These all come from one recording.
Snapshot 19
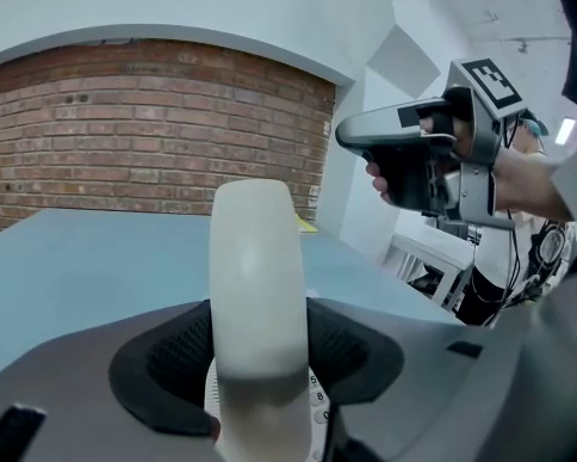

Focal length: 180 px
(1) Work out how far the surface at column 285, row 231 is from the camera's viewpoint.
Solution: 91 mm
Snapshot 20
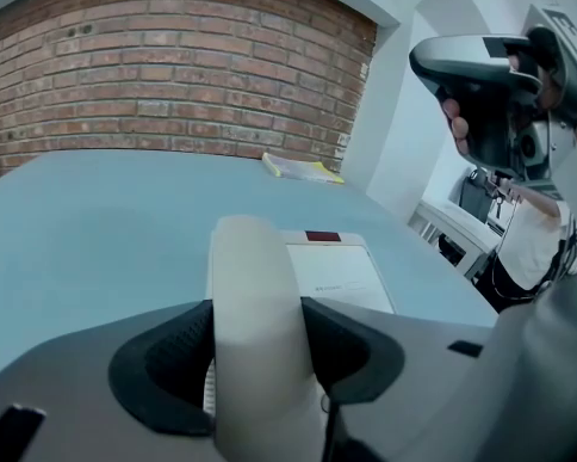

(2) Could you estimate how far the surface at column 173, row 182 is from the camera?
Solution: 346 mm
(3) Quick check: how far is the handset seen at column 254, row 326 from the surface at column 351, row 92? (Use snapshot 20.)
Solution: 852 mm
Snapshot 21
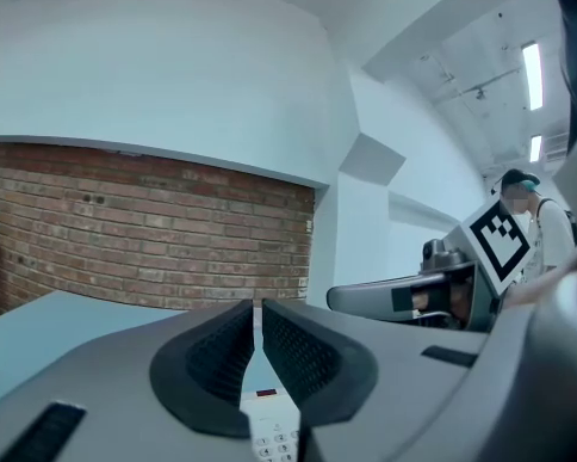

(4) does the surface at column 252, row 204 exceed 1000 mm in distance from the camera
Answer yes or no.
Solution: no
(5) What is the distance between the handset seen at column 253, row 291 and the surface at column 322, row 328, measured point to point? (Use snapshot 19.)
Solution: 35 mm
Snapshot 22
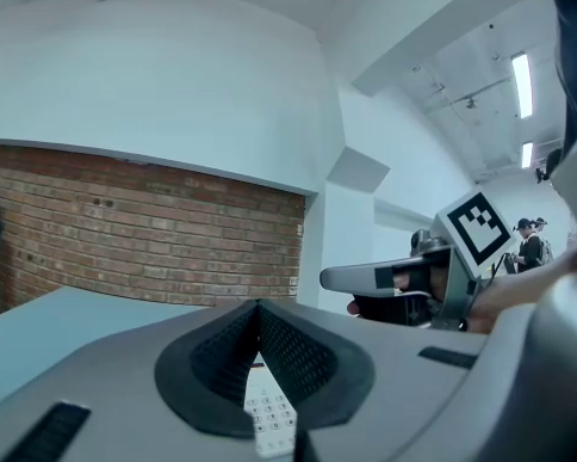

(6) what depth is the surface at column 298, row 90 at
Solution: 996 mm
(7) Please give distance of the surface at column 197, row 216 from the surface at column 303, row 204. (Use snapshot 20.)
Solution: 238 mm
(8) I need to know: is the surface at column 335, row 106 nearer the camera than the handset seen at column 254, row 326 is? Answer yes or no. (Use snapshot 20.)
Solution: no
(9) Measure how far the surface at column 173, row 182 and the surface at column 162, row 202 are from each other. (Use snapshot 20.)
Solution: 95 mm
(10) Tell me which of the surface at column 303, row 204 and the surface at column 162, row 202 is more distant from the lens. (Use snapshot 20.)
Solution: the surface at column 303, row 204
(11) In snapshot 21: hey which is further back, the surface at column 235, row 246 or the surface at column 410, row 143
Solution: the surface at column 410, row 143
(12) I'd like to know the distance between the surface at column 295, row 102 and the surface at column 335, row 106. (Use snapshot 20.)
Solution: 179 mm
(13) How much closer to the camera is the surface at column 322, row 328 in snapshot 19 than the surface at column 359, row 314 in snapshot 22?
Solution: 119 mm
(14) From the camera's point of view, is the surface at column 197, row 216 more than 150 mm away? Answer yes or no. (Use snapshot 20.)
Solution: yes
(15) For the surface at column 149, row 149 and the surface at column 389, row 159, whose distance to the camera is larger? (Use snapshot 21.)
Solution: the surface at column 389, row 159
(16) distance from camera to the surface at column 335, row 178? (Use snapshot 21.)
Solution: 879 mm
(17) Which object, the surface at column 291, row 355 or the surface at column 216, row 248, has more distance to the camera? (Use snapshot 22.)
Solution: the surface at column 216, row 248
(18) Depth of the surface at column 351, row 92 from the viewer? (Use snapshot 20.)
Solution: 612 mm
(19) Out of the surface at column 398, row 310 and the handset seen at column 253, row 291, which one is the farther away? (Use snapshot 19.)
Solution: the surface at column 398, row 310
